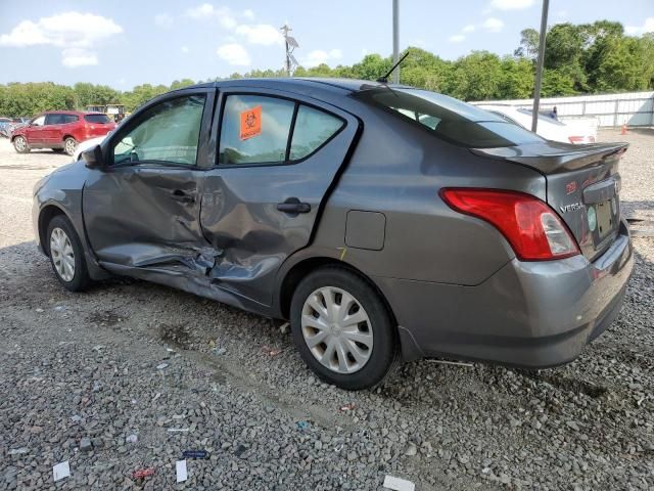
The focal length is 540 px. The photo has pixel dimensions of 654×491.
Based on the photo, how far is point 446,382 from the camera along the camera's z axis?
10.2 feet

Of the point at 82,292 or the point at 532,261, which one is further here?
the point at 82,292

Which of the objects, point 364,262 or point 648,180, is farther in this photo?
point 648,180

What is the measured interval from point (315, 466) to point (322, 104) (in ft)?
6.04

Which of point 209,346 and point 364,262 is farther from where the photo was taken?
point 209,346

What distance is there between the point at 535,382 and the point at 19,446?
2.70 meters

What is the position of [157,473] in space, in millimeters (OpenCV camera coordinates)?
(-746, 1002, 2365)

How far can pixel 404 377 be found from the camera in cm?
314

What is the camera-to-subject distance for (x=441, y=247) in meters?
2.40

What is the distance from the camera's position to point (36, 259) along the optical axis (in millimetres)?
5828

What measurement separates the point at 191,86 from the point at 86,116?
18819mm

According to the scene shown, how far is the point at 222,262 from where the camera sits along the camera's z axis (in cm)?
344

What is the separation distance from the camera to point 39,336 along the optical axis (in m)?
3.79

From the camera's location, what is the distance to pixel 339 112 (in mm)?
2854

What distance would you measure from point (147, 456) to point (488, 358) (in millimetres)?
1630

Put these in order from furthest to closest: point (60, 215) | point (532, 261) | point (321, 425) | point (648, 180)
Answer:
point (648, 180) → point (60, 215) → point (321, 425) → point (532, 261)

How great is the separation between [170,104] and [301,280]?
1.71 m

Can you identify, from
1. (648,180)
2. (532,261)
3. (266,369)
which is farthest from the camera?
(648,180)

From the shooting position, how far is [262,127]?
3223 mm

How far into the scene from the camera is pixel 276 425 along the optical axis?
2711mm

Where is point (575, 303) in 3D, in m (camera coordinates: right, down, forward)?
(1.08, 0.25, 2.33)

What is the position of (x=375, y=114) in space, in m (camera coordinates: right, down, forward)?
(0.25, -0.67, 2.74)

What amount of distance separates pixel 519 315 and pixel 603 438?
0.82 meters
